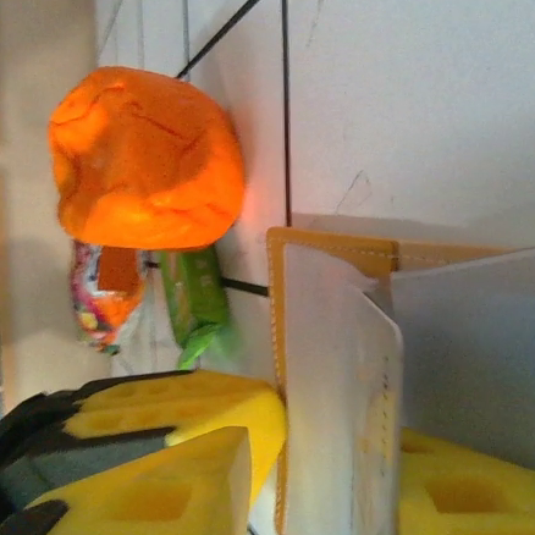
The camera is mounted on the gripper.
side shift to align with the holder at pixel (326, 248)	Right 0.6cm
the green packet at pixel (193, 312) left-right offset from the fingertips	Left 4.3cm
the holder at pixel (326, 248) ahead of fingertips along the tool axis	5.0cm
vertical aim offset for the holder at pixel (326, 248), gripper frame	Up 2.0cm
